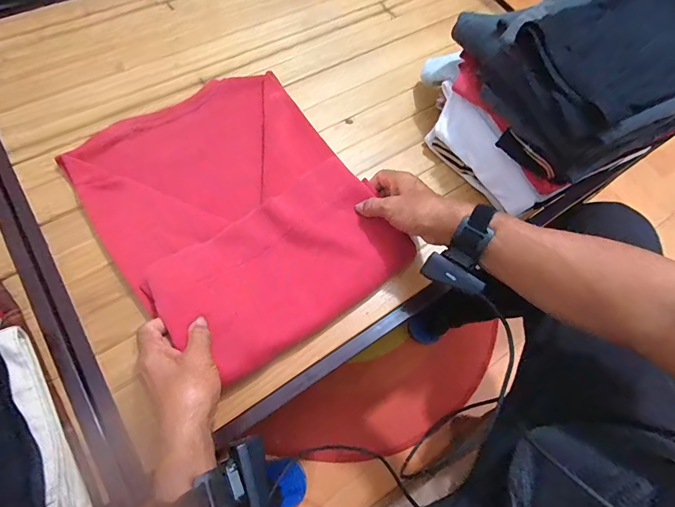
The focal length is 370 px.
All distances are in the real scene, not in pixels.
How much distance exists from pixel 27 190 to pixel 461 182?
62.3 centimetres

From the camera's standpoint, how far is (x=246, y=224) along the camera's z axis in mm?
494

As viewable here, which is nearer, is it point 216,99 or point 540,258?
point 540,258

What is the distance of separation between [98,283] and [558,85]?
23.83 inches

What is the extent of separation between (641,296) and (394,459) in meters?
0.589

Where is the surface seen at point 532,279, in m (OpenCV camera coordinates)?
(0.197, 0.026, 0.374)

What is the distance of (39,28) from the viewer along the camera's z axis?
2.056 feet

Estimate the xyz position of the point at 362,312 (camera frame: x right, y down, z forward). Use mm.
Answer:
(32, 77, 483)

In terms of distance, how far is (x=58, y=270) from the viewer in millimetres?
473

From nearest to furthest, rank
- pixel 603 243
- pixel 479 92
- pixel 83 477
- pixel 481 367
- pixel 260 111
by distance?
pixel 603 243, pixel 83 477, pixel 479 92, pixel 260 111, pixel 481 367

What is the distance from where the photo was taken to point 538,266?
1.196ft

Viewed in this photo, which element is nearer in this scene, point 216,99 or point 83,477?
point 83,477

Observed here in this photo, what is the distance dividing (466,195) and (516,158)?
3.67 inches

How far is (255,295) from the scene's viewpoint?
17.83 inches

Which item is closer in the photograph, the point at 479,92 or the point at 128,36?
the point at 479,92

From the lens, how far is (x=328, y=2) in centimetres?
71.0

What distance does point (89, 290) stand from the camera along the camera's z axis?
46.9 cm

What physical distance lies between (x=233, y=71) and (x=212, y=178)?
0.215 m

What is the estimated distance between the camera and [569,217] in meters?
0.550

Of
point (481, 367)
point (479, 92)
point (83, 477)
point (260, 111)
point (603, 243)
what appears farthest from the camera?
point (481, 367)

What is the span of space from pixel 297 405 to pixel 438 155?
1.769 feet

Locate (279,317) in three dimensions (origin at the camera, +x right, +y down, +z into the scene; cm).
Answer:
(-7.0, 7.8, 45.1)

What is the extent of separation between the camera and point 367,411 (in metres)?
0.778
